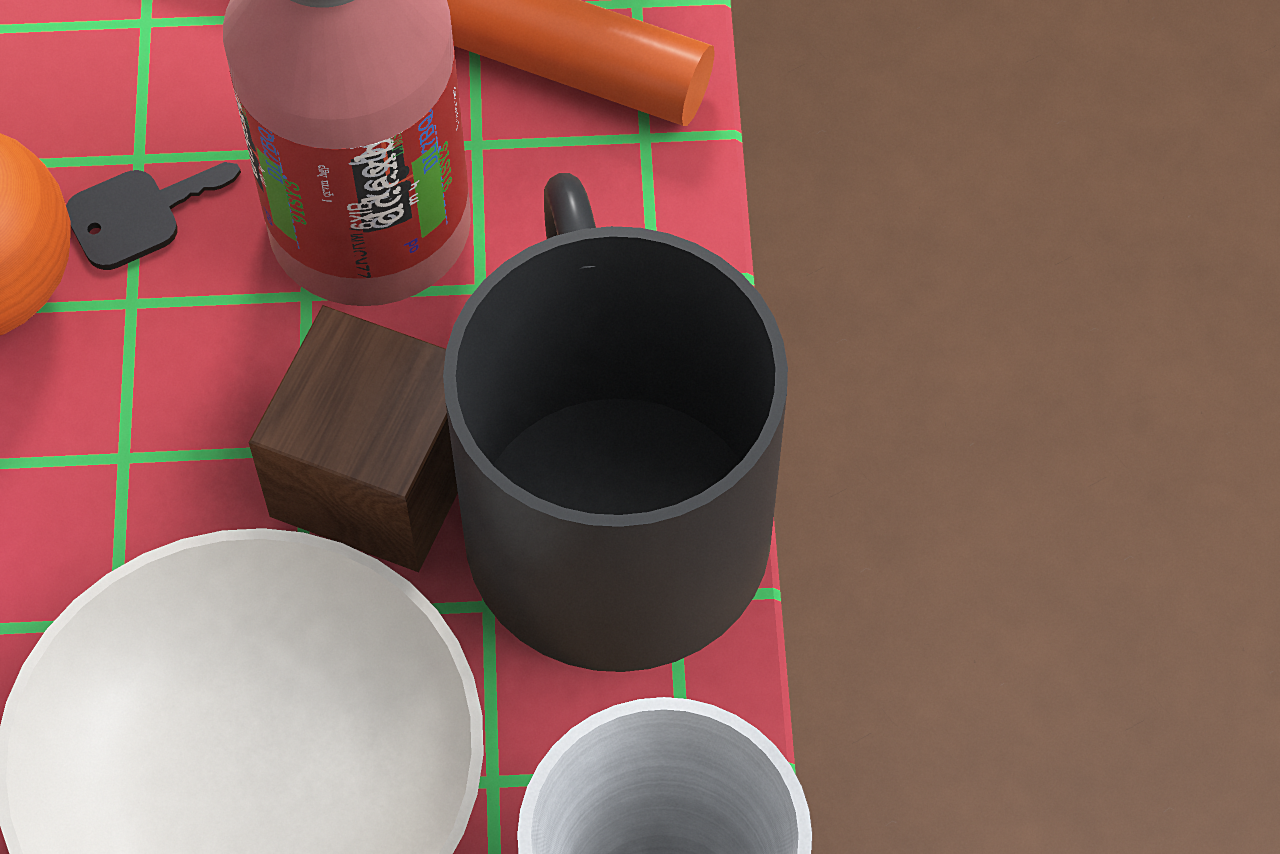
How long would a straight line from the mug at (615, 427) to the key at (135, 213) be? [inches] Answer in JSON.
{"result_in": 6.1}

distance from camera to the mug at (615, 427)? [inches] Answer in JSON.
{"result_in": 27.5}

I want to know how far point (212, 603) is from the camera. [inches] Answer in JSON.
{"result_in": 26.2}

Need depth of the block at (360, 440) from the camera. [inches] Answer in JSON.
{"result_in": 25.6}

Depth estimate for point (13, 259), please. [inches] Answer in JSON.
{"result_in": 26.8}

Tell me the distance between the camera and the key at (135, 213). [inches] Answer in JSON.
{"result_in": 28.8}

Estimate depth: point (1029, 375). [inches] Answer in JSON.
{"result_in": 70.5}

